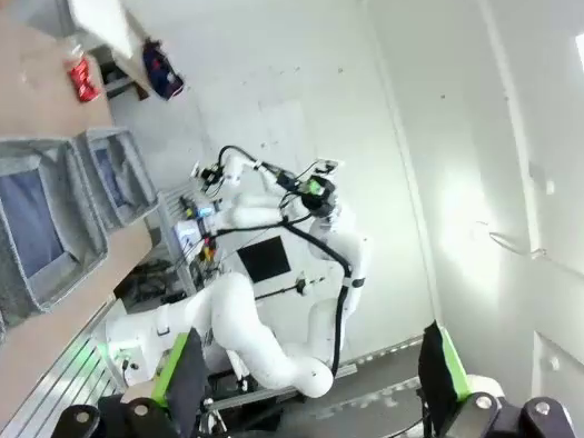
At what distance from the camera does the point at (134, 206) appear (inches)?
Estimated at 39.3 inches.
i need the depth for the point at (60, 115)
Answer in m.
Somewhere near 0.744 metres.
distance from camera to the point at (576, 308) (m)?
About 1.869 metres.
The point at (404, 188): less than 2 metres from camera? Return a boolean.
False
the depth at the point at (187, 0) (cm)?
The camera is 326.7 centimetres from the point at (187, 0).
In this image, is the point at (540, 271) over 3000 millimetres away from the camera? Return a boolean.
False
